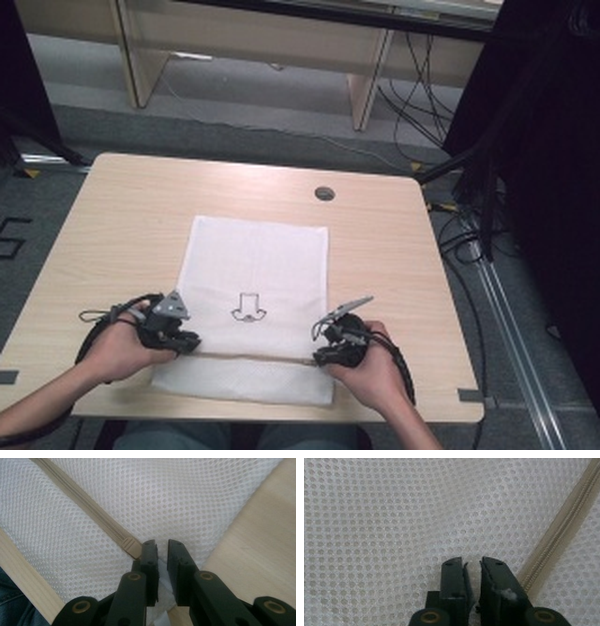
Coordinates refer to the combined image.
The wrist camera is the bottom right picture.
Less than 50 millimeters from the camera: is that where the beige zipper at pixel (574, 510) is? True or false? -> false
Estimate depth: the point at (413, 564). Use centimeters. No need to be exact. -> Estimated at 11 centimeters.
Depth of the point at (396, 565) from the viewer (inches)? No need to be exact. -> About 4 inches from the camera.
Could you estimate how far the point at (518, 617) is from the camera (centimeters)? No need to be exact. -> It's about 7 centimeters away.
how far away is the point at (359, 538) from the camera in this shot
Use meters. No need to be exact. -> Maybe 0.11 meters.
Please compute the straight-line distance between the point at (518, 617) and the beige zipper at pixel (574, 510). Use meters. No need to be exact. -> Approximately 0.07 meters.
